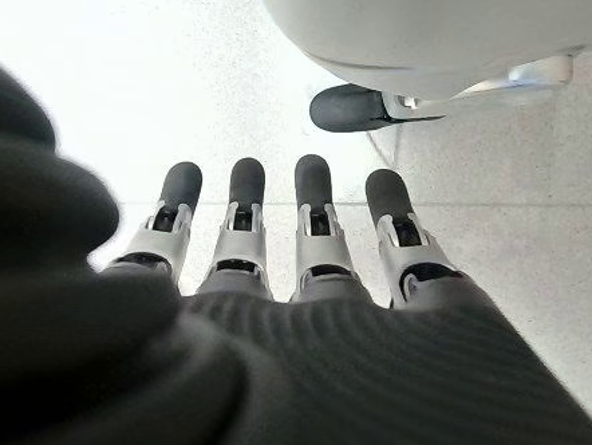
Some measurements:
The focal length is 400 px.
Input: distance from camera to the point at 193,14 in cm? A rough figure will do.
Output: 51 centimeters
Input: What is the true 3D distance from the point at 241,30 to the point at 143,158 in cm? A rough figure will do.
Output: 22 centimeters
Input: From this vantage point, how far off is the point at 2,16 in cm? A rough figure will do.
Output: 49 centimeters
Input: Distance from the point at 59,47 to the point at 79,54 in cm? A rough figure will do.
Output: 3 centimeters
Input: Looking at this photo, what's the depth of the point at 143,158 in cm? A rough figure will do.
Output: 53 centimeters
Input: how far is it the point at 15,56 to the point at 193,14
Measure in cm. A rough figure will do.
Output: 26 centimeters
